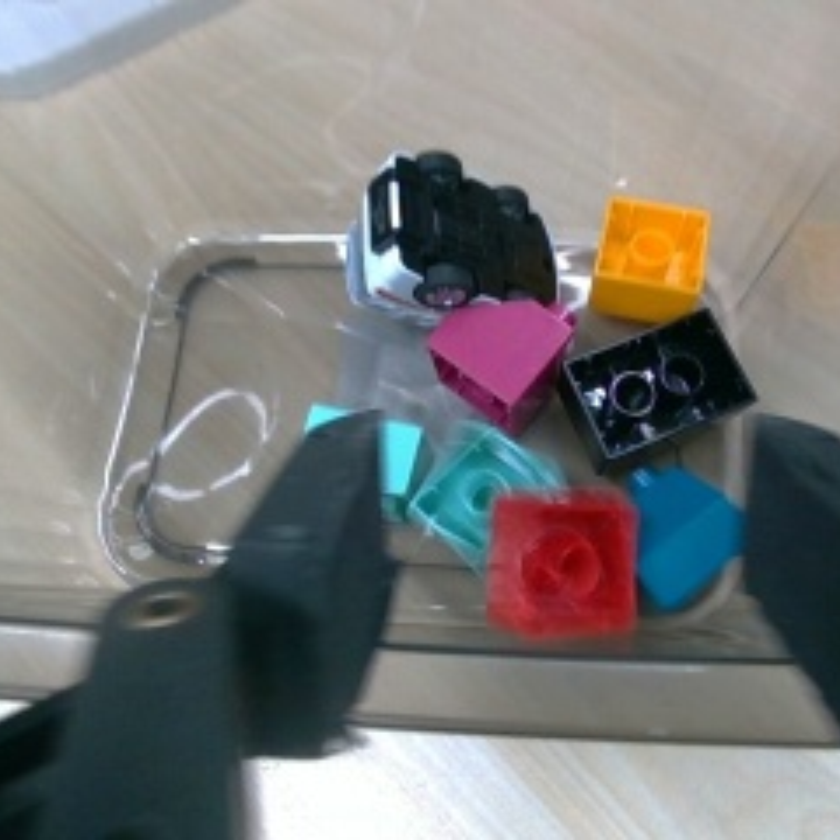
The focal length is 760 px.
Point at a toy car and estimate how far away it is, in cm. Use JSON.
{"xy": [453, 236], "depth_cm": 21.2}
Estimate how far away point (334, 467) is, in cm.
8.7
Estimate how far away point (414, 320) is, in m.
0.224
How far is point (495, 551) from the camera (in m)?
0.189
